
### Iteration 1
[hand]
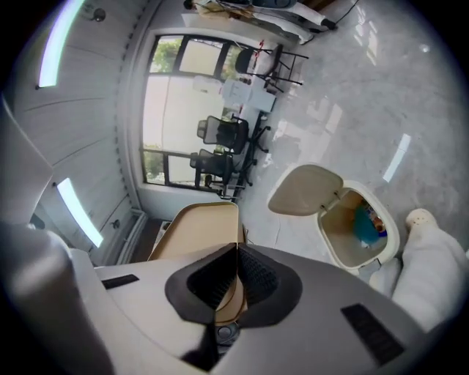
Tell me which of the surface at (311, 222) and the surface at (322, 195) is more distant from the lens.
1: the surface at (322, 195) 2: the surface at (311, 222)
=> 2
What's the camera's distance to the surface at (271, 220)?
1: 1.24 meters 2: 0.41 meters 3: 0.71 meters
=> 1
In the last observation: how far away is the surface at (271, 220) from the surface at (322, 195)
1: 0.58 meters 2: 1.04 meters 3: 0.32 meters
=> 2
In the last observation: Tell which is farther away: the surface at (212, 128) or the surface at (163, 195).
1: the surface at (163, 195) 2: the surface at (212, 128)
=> 1

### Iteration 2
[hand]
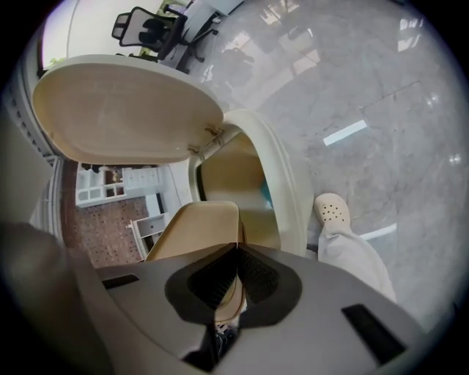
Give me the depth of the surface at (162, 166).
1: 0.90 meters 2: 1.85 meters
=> 2
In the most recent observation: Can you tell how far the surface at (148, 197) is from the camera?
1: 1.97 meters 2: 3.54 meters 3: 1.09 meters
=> 1

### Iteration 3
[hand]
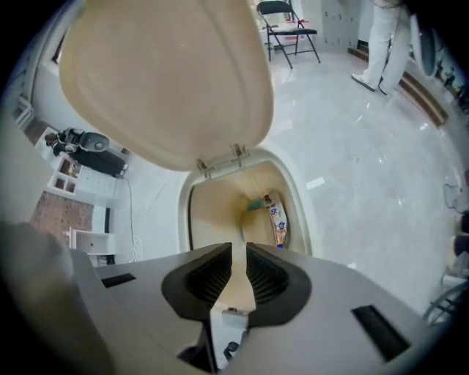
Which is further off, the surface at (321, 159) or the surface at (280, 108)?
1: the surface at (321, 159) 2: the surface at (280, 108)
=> 2
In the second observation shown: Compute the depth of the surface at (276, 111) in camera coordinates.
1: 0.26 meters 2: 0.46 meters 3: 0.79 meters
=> 2
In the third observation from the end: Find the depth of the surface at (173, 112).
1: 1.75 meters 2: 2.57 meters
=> 1
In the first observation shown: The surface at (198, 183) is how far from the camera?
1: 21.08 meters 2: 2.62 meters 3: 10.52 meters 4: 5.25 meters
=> 2
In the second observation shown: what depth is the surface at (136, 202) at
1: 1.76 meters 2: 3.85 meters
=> 1
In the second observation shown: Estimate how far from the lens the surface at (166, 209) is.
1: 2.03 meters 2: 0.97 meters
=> 1
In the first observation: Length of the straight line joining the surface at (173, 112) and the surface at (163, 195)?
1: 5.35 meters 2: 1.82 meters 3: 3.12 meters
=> 2
